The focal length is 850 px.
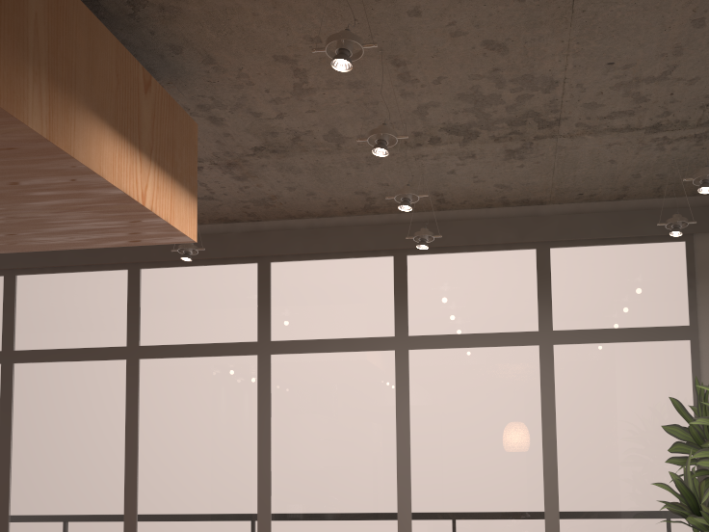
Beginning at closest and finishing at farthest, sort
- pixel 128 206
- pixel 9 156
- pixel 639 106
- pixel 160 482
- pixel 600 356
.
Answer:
1. pixel 9 156
2. pixel 128 206
3. pixel 639 106
4. pixel 600 356
5. pixel 160 482

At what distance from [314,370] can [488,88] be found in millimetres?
2640

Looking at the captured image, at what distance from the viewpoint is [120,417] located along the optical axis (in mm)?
6347

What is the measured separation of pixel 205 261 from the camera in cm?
649

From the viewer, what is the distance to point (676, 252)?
5.85 m

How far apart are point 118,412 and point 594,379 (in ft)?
11.5

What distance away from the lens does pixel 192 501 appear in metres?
6.10

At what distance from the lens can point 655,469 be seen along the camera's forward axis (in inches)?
218

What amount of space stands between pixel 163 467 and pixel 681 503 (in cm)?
362

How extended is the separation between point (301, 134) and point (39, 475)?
344 centimetres

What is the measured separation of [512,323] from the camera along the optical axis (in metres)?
5.95

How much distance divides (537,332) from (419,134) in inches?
71.7

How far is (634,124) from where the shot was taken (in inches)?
186

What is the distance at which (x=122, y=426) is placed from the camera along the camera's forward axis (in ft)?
20.8

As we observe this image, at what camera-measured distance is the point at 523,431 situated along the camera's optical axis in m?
5.76

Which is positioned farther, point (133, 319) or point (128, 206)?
point (133, 319)

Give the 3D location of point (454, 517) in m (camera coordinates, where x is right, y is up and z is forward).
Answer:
(0.69, -1.74, 5.72)

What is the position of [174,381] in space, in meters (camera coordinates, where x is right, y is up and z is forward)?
(-1.34, -0.86, 6.33)

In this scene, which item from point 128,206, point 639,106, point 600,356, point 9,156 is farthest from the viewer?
point 600,356

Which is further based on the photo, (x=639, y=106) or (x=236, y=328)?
(x=236, y=328)

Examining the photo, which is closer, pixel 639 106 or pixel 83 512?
pixel 639 106

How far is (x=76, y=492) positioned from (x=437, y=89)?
13.4 feet

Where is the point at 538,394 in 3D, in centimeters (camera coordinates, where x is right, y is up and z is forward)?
(128, -89, 581)
